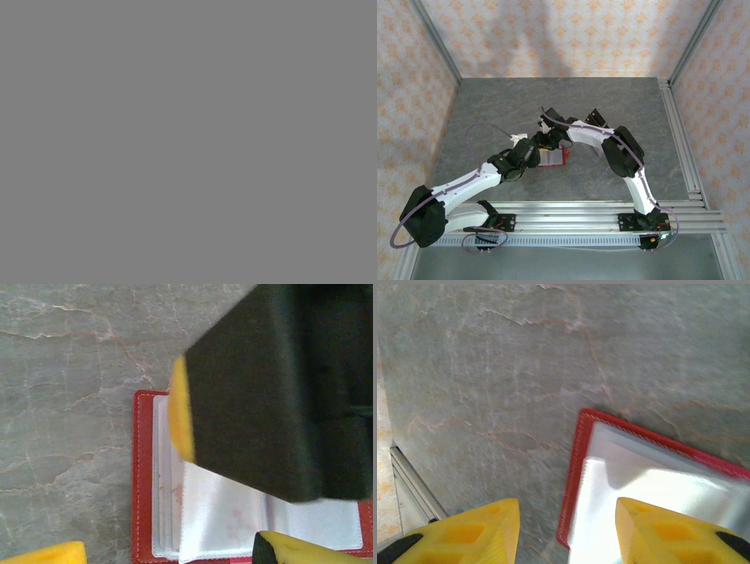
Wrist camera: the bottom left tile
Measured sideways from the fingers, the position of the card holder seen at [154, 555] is 0.8cm left.
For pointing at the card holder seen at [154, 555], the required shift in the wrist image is down.
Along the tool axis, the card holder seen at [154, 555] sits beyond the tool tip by 5.2cm.
